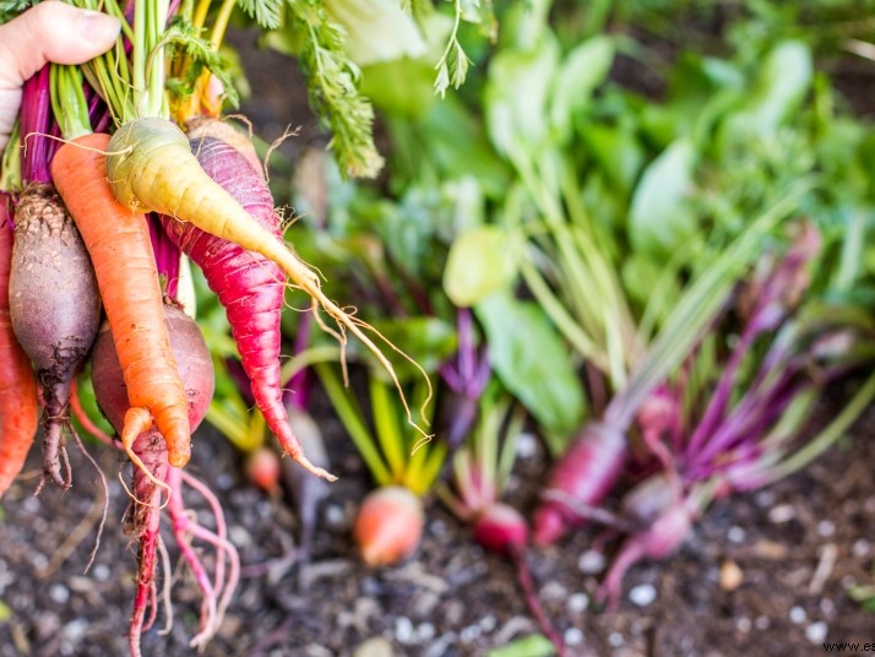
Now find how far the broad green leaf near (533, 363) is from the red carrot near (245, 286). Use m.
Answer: 0.293 m.
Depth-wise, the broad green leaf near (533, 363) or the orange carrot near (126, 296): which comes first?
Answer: The orange carrot.
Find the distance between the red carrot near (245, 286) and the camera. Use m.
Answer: 0.477 m.
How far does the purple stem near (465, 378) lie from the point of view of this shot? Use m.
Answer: 0.728 m.
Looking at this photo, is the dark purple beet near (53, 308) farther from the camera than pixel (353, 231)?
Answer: No.
